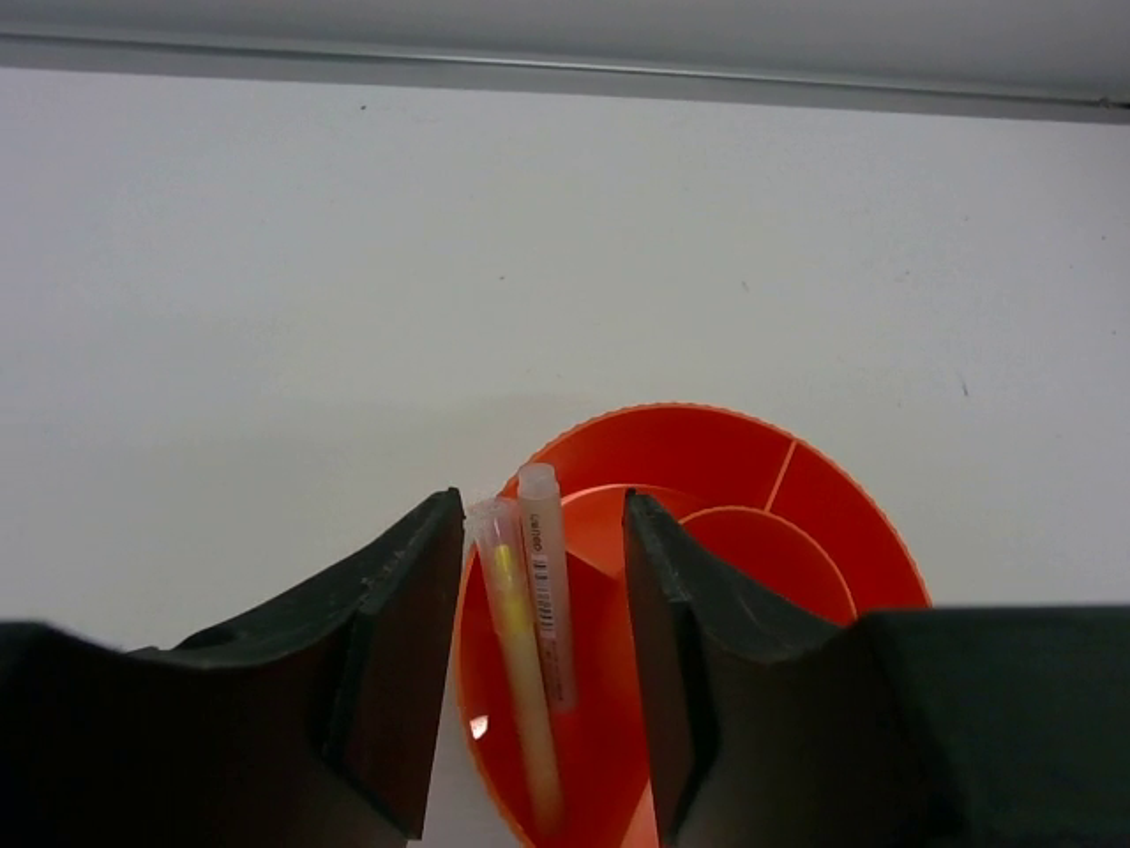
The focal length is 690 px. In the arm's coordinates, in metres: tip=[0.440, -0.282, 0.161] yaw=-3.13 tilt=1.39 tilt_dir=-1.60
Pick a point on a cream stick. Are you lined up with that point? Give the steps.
Cream stick: at (509, 654)
Where the gripper would land, going straight down: (507, 583)
Error right in the picture ≈ 0.003 m
Error up in the picture ≈ -0.017 m
Picture right, in the arm's axes = (cos(yaw), sin(yaw)) = (cos(-3.13), sin(-3.13)) = (-1.000, -0.012)
Picture up, in the arm's axes = (-sin(yaw), cos(yaw)) = (0.012, -1.000)
Move = error right × picture right + error up × picture up = 0.003 × (-1.000, -0.012) + (-0.017) × (0.012, -1.000) = (-0.003, 0.017) m
Target = tip + move = (0.440, -0.282) + (-0.003, 0.017) = (0.437, -0.265) m
Distance to move = √((-0.003)² + 0.017²) = 0.017 m
Lined up (within 0.02 m)? 0.017 < 0.02, so yes
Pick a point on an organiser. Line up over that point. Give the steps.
Organiser: at (777, 530)
Where the gripper would land, going straight down: (507, 583)
Error right in the picture ≈ 0.072 m
Error up in the picture ≈ 0.011 m
Picture right, in the arm's axes = (cos(yaw), sin(yaw)) = (cos(-3.13), sin(-3.13)) = (-1.000, -0.012)
Picture up, in the arm's axes = (-sin(yaw), cos(yaw)) = (0.012, -1.000)
Move = error right × picture right + error up × picture up = 0.072 × (-1.000, -0.012) + 0.011 × (0.012, -1.000) = (-0.072, -0.012) m
Target = tip + move = (0.440, -0.282) + (-0.072, -0.012) = (0.368, -0.294) m
Distance to move = √((-0.072)² + (-0.012)²) = 0.073 m
Lined up before the move (within 0.02 m)? 0.073 ≥ 0.02, so no
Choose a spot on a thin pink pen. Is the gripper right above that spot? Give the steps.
Thin pink pen: at (549, 590)
Where the gripper would land, going straight down: (507, 583)
Error right in the picture ≈ 0.012 m
Error up in the picture ≈ -0.002 m
Picture right, in the arm's axes = (cos(yaw), sin(yaw)) = (cos(-3.13), sin(-3.13)) = (-1.000, -0.012)
Picture up, in the arm's axes = (-sin(yaw), cos(yaw)) = (0.012, -1.000)
Move = error right × picture right + error up × picture up = 0.012 × (-1.000, -0.012) + (-0.002) × (0.012, -1.000) = (-0.012, 0.002) m
Target = tip + move = (0.440, -0.282) + (-0.012, 0.002) = (0.428, -0.280) m
Distance to move = √((-0.012)² + 0.002²) = 0.012 m
Lined up (within 0.02 m)? 0.012 < 0.02, so yes
